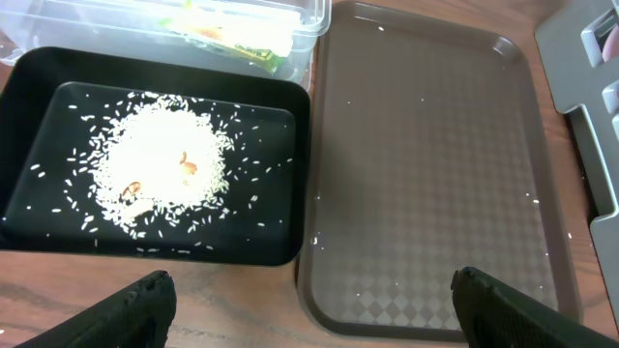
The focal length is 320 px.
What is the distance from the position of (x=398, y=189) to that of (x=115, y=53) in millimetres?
337

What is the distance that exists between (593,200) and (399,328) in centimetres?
31.2

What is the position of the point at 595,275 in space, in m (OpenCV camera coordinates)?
(0.329, 0.116, 0.361)

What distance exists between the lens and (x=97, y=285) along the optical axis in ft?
0.883

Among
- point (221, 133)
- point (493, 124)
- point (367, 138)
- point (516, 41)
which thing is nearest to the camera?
point (221, 133)

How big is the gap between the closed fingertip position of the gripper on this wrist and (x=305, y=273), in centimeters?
21.6

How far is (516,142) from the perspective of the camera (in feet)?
1.331

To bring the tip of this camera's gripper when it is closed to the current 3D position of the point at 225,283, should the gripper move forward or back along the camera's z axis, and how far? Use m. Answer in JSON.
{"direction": "forward", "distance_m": 0.194}

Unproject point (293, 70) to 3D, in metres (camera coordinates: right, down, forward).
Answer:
(-0.020, -0.113, 0.339)

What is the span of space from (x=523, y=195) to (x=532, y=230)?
1.67 inches

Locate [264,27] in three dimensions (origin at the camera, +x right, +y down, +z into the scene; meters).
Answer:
(-0.041, -0.129, 0.274)

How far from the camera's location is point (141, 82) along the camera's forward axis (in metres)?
0.328

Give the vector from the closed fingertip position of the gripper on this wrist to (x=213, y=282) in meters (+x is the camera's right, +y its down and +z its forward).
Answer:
(-0.089, 0.065, 0.192)

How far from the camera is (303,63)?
0.326 meters

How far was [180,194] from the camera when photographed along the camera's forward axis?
0.304m

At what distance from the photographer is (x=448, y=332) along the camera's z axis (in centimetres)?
30.6

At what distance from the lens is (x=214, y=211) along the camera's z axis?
0.306 m

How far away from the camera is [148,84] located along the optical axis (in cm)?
32.9

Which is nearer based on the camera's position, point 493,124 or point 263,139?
point 263,139

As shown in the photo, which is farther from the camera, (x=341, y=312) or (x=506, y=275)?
(x=506, y=275)

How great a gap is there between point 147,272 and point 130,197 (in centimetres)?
7.2

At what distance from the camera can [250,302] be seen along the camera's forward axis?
288mm

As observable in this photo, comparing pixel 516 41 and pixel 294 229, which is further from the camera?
pixel 516 41

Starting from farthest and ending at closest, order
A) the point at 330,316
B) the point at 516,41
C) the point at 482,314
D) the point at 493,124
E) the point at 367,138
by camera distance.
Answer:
1. the point at 516,41
2. the point at 493,124
3. the point at 367,138
4. the point at 330,316
5. the point at 482,314

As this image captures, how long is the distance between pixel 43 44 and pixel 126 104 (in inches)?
3.91

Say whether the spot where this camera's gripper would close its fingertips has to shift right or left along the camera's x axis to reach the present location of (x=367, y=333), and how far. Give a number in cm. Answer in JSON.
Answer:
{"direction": "right", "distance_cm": 5.2}

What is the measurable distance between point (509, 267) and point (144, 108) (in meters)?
0.429
